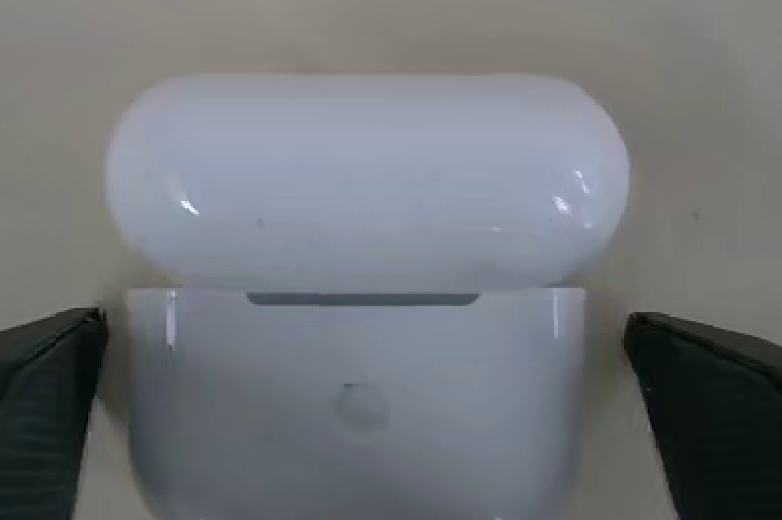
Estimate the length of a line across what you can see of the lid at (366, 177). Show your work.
True size ≈ 2.0 cm
Endpoints: (366, 77), (366, 292)
Apparent size = 292 - 77 = 215 px
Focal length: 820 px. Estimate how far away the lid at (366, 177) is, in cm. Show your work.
Distance from the camera = focal length * true size / apparent size = 820 * 2.0 / 215 = 7.6 cm
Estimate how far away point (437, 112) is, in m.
0.073
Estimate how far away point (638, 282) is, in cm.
10.2
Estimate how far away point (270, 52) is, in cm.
10.5
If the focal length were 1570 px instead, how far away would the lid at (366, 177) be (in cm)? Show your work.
Distance from the camera = focal length * true size / apparent size = 1570 * 2.0 / 215 = 14.6 cm
